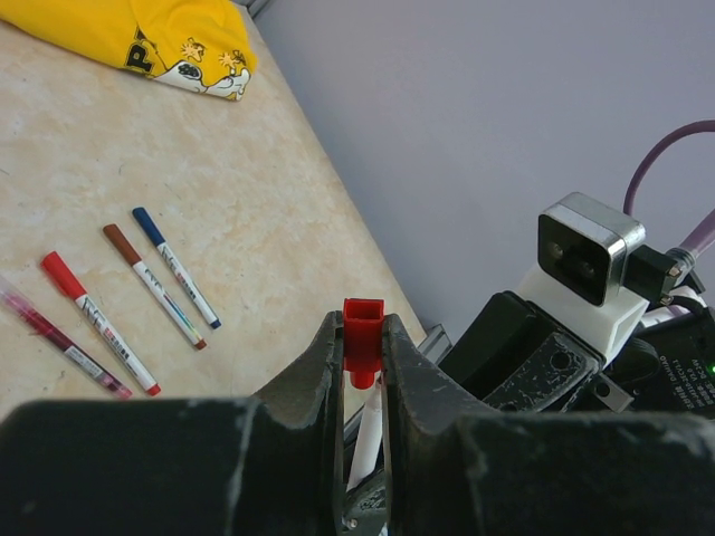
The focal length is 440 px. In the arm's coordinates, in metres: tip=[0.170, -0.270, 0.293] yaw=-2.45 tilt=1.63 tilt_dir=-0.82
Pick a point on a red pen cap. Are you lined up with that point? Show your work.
Red pen cap: at (68, 284)
Going straight down, the gripper lands at: (55, 497)
Error right in the image ≈ -0.064 m, after correcting for the viewing angle (in raw pixels, the point is right of the landing spot)
Error up in the image ≈ 0.137 m
Image right, in the arm's axes = (cos(yaw), sin(yaw)) = (cos(-2.45), sin(-2.45)) = (-0.770, -0.638)
Image up, in the arm's axes = (-sin(yaw), cos(yaw)) = (0.638, -0.770)
Move = error right · image right + error up · image up = -0.064 · (-0.770, -0.638) + 0.137 · (0.638, -0.770) = (0.137, -0.065) m
Target = tip + move = (0.170, -0.270) + (0.137, -0.065) = (0.307, -0.335) m
Length of the move = √(0.137² + (-0.065)²) = 0.152 m
Lined up (within 0.02 m)? 0.152 ≥ 0.02, so no
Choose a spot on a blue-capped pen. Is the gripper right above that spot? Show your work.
Blue-capped pen: at (140, 212)
Going straight down, the gripper lands at: (55, 497)
Error right in the image ≈ -0.047 m, after correcting for the viewing angle (in raw pixels, the point is right of the landing spot)
Error up in the image ≈ 0.243 m
Image right, in the arm's axes = (cos(yaw), sin(yaw)) = (cos(-2.45), sin(-2.45)) = (-0.770, -0.638)
Image up, in the arm's axes = (-sin(yaw), cos(yaw)) = (0.638, -0.770)
Move = error right · image right + error up · image up = -0.047 · (-0.770, -0.638) + 0.243 · (0.638, -0.770) = (0.191, -0.157) m
Target = tip + move = (0.170, -0.270) + (0.191, -0.157) = (0.361, -0.427) m
Length of the move = √(0.191² + (-0.157)²) = 0.247 m
Lined up (within 0.02 m)? 0.247 ≥ 0.02, so no
